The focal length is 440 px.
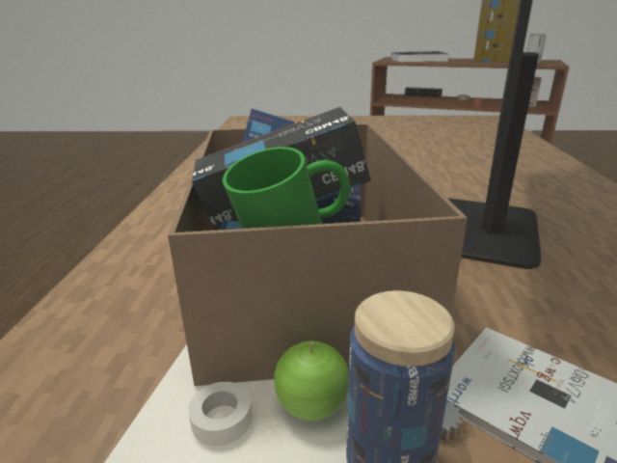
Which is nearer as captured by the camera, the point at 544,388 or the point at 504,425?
the point at 504,425

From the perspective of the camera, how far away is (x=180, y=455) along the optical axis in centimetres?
37.4

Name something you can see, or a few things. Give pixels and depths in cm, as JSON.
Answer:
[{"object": "mug", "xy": [283, 196], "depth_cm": 38.2}, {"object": "monitor", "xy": [521, 221], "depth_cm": 75.7}, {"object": "jar", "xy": [398, 378], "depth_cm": 27.8}]

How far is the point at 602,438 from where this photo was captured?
36.9cm

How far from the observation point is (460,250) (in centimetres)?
40.5

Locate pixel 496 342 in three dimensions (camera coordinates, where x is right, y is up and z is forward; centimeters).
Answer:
(20.4, -12.0, 47.7)

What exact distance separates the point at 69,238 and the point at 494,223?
2569 millimetres

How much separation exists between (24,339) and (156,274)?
0.18m

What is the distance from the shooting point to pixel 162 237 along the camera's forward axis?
0.74m

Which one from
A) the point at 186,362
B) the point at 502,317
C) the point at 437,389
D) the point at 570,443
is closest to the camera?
the point at 437,389

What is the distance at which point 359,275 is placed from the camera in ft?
1.33

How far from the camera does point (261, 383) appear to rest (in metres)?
0.45

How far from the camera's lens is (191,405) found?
398 millimetres

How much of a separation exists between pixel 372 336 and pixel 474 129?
1.27m

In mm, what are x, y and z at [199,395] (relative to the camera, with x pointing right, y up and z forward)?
(-101, -152, 408)

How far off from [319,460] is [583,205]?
0.74 metres

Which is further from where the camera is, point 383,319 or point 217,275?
point 217,275

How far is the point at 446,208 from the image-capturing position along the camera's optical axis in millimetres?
424
